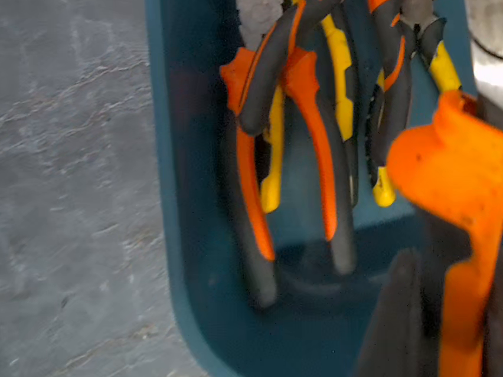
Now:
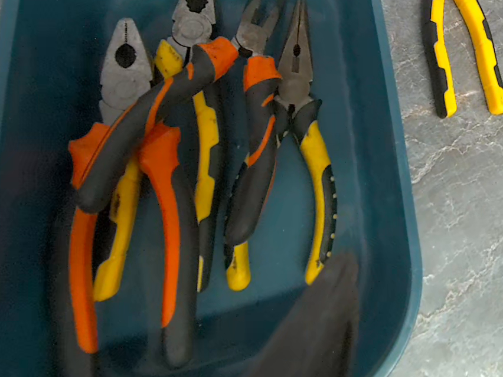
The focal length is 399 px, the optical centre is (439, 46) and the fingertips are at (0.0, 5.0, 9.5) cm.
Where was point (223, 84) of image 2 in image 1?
[346, 5]
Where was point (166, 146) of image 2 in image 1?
[306, 69]
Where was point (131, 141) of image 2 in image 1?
[278, 65]
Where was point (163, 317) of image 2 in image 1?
[326, 229]
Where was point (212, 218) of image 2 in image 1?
[354, 139]
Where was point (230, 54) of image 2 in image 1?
out of view
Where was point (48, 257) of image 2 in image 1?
[220, 173]
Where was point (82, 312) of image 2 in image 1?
[258, 224]
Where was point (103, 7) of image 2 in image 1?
out of view
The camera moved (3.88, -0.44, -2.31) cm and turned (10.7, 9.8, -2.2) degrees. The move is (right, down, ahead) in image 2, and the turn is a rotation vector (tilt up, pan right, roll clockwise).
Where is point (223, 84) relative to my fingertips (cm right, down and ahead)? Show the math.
In image 1: (346, 5)
Lens distortion: small
Corrected for the turn = (346, 5) rotated by (-10.7, -9.8, 2.2) degrees = (271, 75)
Shift in x = 271 − 223 = 48 px
Pixels from centre = 271 − 439 = -168 px
Depth = (focal length × move right − pixels from centre × move ahead) ÷ shift = (399 × 3.88 − (-168) × (-2.31)) ÷ 48 = (1548.12 − 388.08) ÷ 48 = 1160.04 ÷ 48 = 24.2 cm
Right of the camera = (x − centre x) × depth ÷ focal length = (223 − 439) × 24.2 ÷ 399 = -13.1 cm
Down from the camera = (y − centre y) × depth ÷ focal length = (84 − 46) × 24.2 ÷ 399 = 2.3 cm
From the fingertips = (right, down, depth) − fingertips = (-13.1, 2.3, 24.2) − (0.0, 5.0, 9.5) = (-13.1, -2.7, 14.7) cm
Between the fingers? no
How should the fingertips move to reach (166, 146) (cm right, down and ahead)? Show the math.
In image 1: (306, 69)
Lens distortion: small
Corrected for the turn = (306, 69) rotated by (-10.7, -9.8, 2.2) degrees = (217, 143)
Shift in x = 217 − 166 = 51 px
Pixels from centre = 217 − 439 = -222 px
Depth = (focal length × move right − pixels from centre × move ahead) ÷ shift = (399 × 3.88 − (-222) × (-2.31)) ÷ 51 = (1548.12 − 512.82) ÷ 51 = 1035.3 ÷ 51 = 20.3 cm
Right of the camera ≈ -13.9 cm
Down from the camera ≈ 4.8 cm
From the fingertips = (right, down, depth) − fingertips = (-13.9, 4.8, 20.3) − (0.0, 5.0, 9.5) = (-13.9, -0.2, 10.8) cm
Between the fingers? no
